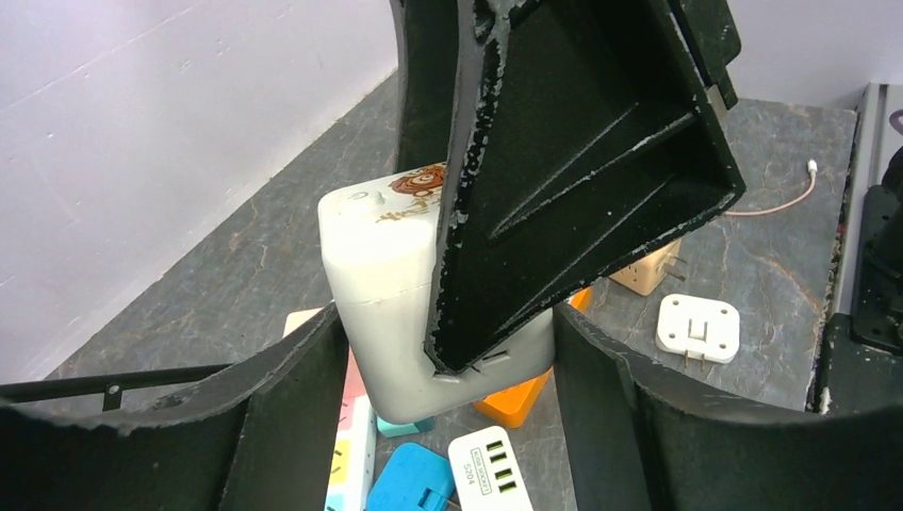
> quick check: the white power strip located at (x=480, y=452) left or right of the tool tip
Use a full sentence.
The side of the gripper that the white power strip located at (x=480, y=452) is on is the right.
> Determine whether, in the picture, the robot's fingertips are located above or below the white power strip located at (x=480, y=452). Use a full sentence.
In the picture, the robot's fingertips are above the white power strip located at (x=480, y=452).
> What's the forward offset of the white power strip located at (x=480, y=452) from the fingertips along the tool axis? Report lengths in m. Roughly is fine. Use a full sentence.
The approach depth from the fingertips to the white power strip located at (x=480, y=452) is about 0.03 m.
